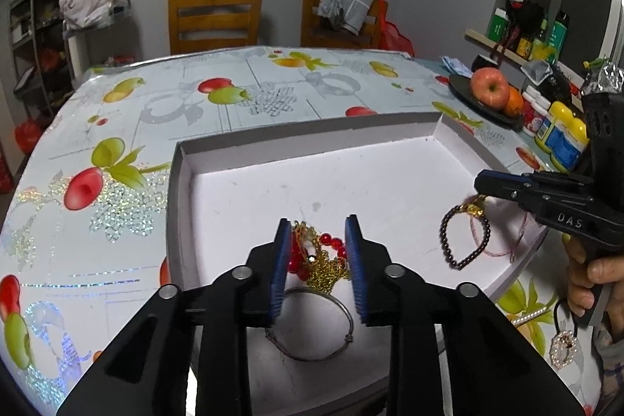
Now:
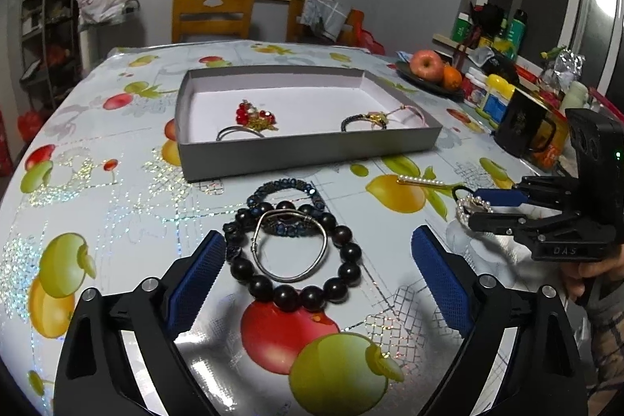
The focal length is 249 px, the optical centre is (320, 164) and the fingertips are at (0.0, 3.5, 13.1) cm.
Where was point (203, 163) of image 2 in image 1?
out of view
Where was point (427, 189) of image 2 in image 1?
[532, 323]
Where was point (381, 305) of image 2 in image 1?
out of view
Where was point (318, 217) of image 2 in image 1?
out of view
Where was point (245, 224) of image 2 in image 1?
out of view
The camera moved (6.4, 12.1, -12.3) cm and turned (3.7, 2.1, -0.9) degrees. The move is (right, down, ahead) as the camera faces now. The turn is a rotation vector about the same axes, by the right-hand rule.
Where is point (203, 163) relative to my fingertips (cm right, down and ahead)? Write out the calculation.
In image 1: out of view, so can't triangulate
Depth by eye ≈ 17.9 cm
Right of the camera ≈ -9.1 cm
Down from the camera ≈ -0.1 cm
Offset = (right, down, depth) - fingertips = (-9.1, -0.1, 17.9) - (0.0, 3.5, 13.1) = (-9.1, -3.6, 4.8) cm
Would closing now pinch that exact spot? no
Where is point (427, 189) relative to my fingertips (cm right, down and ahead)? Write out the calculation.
In image 1: (532, 323)
Lens distortion: too large to triangulate
Depth by eye ≈ 23.8 cm
Right of the camera ≈ 11.0 cm
Down from the camera ≈ 2.6 cm
Offset = (right, down, depth) - fingertips = (11.0, 2.6, 23.8) - (0.0, 3.5, 13.1) = (11.0, -0.9, 10.7) cm
Would closing now pinch that exact spot? no
